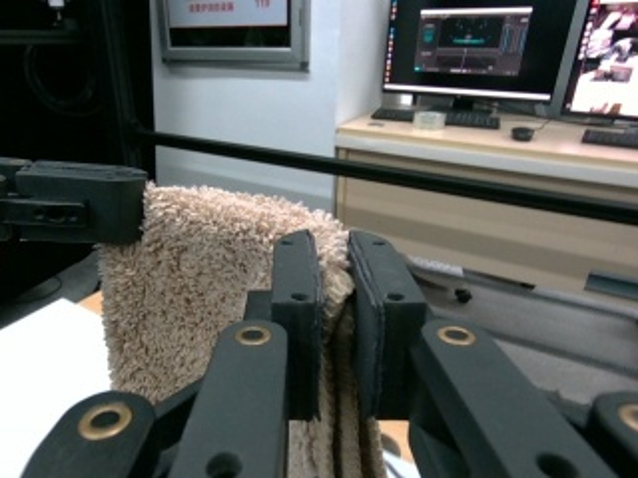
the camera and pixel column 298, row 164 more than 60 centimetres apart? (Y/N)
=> Y.
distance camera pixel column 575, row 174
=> I'd say 118.1 centimetres.
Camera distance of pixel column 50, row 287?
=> 187.3 centimetres from the camera.
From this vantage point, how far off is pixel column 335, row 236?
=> About 10.8 centimetres from the camera.
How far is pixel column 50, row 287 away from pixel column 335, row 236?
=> Looks like 215.3 centimetres.
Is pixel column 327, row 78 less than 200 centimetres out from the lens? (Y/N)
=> Y.
